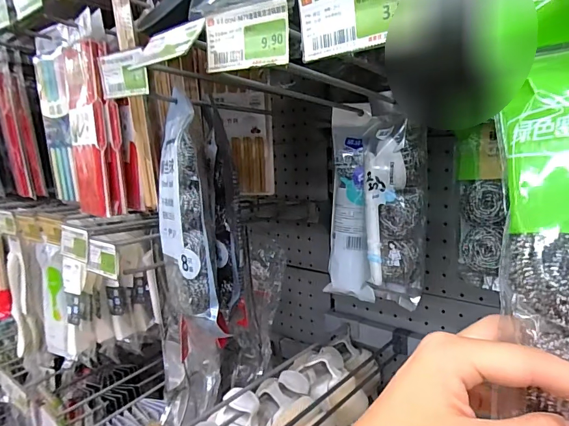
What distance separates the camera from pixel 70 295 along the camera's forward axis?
2.281ft

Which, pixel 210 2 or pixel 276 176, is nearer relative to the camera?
pixel 210 2

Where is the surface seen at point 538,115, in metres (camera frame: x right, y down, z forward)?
(0.115, -0.045, 0.169)

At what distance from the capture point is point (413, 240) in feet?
1.516

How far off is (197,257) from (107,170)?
0.242 meters

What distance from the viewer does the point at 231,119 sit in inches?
24.82

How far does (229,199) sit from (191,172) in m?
0.058

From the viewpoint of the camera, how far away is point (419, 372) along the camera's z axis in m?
0.163

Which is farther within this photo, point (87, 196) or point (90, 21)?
point (87, 196)

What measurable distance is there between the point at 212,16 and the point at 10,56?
70.4cm

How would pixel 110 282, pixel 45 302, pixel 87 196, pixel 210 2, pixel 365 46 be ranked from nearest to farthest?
pixel 365 46
pixel 210 2
pixel 87 196
pixel 110 282
pixel 45 302

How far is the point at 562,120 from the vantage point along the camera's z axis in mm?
162

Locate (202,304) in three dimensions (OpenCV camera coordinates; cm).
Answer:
(-9.0, 10.1, 43.5)

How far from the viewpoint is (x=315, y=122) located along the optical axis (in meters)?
0.782

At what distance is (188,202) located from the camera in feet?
1.359

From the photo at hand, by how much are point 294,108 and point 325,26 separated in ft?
1.887

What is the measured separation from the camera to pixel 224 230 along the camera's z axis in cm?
46.2

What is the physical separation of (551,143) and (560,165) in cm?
1.1

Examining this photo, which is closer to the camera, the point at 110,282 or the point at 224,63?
the point at 224,63

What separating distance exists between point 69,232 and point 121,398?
1.364 ft

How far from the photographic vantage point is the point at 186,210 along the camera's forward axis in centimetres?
41.6

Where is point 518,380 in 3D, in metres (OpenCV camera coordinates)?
(0.095, 0.068, 0.150)

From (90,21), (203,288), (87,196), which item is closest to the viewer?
(203,288)
